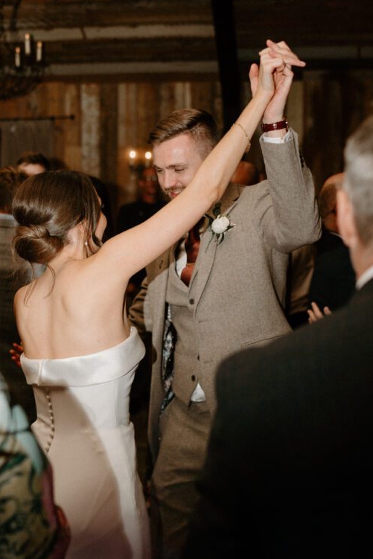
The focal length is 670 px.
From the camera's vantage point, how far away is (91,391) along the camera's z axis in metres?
1.86

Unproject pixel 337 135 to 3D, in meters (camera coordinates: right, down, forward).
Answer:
(1.76, -1.68, 7.99)

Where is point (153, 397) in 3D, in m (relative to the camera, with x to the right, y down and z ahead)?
(-0.11, 0.39, 2.20)

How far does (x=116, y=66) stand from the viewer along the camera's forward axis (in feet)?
27.2

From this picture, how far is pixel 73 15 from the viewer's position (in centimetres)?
652

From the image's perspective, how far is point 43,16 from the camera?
6.56 m

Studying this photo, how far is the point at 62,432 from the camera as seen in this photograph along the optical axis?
1.88 meters

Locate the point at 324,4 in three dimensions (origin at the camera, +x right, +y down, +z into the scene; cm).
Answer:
(122, -244, 610)

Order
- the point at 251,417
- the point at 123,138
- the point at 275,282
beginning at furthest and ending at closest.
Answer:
the point at 123,138 > the point at 275,282 > the point at 251,417

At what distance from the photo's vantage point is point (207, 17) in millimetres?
6608

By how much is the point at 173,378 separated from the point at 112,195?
6.30m

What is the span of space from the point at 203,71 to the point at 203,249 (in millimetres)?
6545

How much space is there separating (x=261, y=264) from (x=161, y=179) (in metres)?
0.50

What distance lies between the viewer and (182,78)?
8237mm

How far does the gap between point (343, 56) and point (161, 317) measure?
21.4ft

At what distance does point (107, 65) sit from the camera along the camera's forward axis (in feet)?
27.1

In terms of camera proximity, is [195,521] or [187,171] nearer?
[195,521]

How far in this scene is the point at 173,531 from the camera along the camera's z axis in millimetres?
2096

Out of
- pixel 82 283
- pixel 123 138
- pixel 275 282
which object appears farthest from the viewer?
pixel 123 138

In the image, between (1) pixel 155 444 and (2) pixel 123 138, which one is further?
(2) pixel 123 138

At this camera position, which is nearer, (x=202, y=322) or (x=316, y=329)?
(x=316, y=329)

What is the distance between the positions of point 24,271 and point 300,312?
1.75 meters

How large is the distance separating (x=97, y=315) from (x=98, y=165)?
22.2ft
